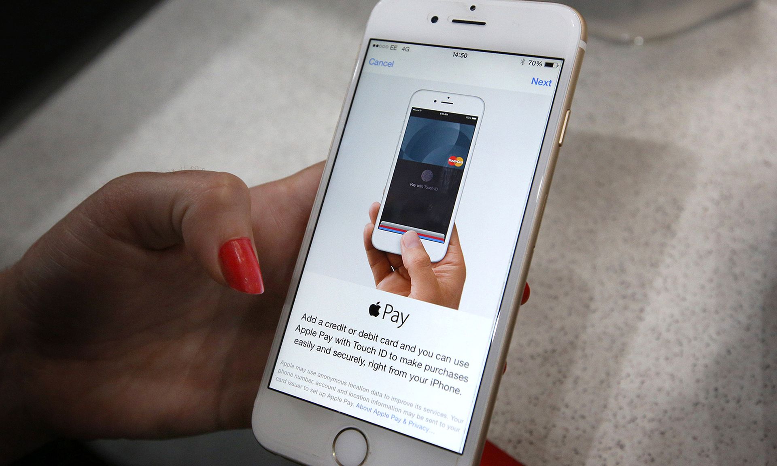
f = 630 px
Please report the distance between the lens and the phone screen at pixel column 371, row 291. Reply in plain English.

In camera coordinates, the phone screen at pixel column 371, row 291 has a depth of 16.7 centimeters.

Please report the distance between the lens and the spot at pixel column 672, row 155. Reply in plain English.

In camera coordinates, the spot at pixel column 672, row 155 has a depth of 20.9 centimeters.

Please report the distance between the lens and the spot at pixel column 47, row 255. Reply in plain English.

In camera coordinates, the spot at pixel column 47, row 255 has a depth of 17.8 centimeters.

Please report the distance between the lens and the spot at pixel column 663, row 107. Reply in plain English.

In camera coordinates, the spot at pixel column 663, row 107 has a depth of 21.9 centimeters.

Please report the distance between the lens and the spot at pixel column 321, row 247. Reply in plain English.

In camera coordinates, the spot at pixel column 321, row 247 has a depth of 17.5 centimeters.

